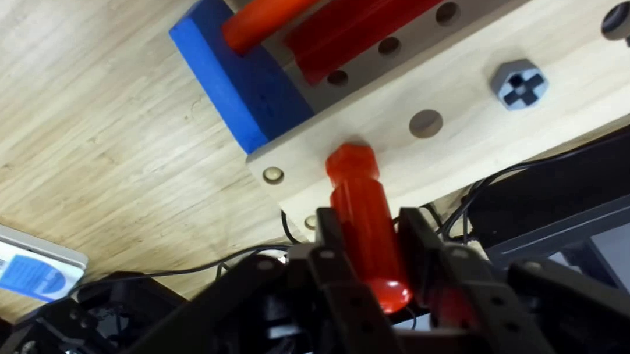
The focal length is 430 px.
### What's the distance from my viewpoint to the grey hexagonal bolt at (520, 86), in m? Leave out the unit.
0.182

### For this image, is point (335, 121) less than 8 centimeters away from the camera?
nope

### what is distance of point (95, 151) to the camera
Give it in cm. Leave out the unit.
34.5

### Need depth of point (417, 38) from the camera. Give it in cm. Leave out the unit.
29.4

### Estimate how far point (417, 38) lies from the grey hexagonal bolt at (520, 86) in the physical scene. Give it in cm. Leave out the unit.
12.6

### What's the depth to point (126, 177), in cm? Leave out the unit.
36.7

